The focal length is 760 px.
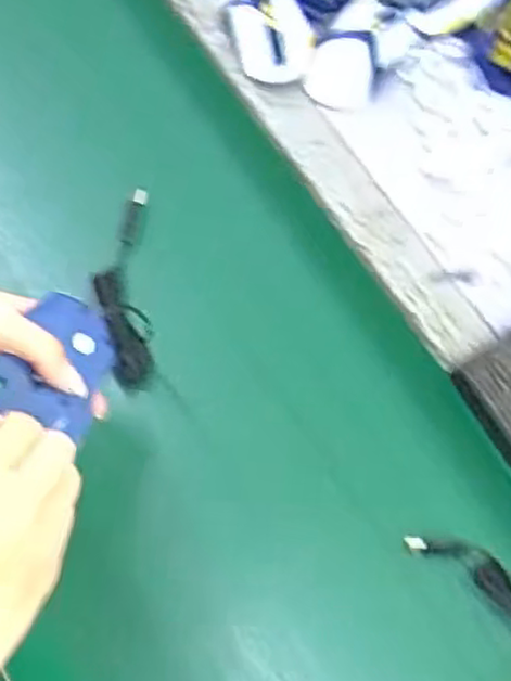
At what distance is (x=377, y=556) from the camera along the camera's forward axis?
56.9cm

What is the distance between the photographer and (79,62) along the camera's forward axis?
34.08 inches

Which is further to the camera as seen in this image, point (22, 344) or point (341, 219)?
point (341, 219)

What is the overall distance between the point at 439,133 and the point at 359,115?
71 millimetres

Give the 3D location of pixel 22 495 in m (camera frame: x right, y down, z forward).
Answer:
(-0.104, 0.069, 0.338)

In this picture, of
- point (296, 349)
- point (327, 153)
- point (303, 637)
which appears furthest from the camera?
point (327, 153)

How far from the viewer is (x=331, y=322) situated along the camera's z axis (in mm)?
623

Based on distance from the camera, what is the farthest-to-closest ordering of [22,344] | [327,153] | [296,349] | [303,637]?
1. [327,153]
2. [296,349]
3. [303,637]
4. [22,344]

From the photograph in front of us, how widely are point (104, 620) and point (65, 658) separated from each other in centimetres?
3.7

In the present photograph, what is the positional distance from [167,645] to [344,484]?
179 mm

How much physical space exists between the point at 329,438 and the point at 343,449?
0.54 inches

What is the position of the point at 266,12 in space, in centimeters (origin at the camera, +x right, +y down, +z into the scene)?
(0.9, -28.6, 67.7)

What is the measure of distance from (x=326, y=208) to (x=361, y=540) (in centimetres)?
27.8

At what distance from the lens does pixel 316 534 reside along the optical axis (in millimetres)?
578

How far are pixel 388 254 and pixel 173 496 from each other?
26.9 centimetres

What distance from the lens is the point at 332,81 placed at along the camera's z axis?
2.235 ft

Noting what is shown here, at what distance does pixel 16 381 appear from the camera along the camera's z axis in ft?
1.374

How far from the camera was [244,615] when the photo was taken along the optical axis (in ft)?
1.862

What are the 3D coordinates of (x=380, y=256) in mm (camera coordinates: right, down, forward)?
(105, -71, 649)

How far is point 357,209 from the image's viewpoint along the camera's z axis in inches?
25.96

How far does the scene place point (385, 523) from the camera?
572 millimetres

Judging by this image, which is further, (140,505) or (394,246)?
(394,246)

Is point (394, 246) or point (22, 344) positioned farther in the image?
point (394, 246)
